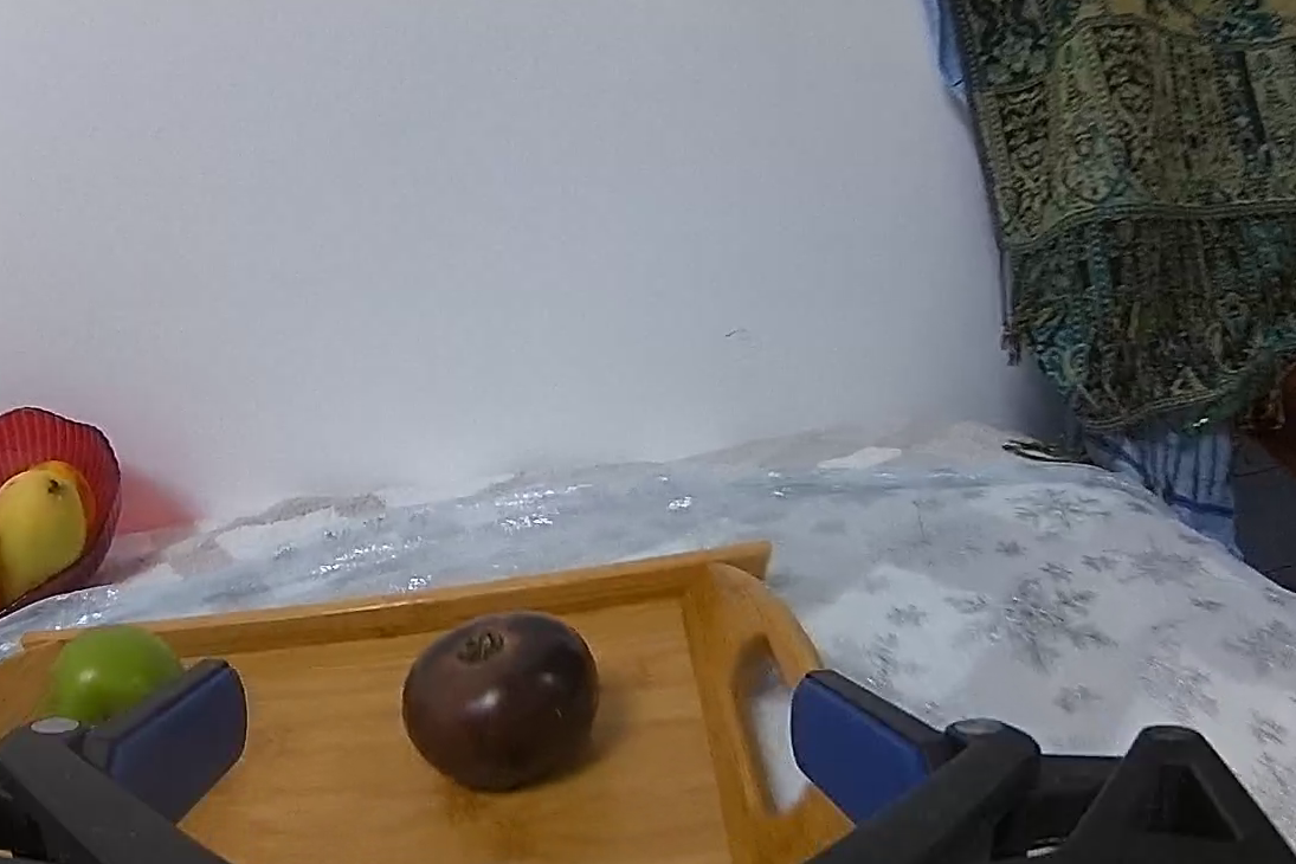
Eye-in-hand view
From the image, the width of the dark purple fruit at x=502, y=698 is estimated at 6.6 cm.
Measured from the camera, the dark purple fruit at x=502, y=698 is 27.4 cm away.
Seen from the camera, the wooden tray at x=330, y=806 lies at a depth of 29.0 cm.
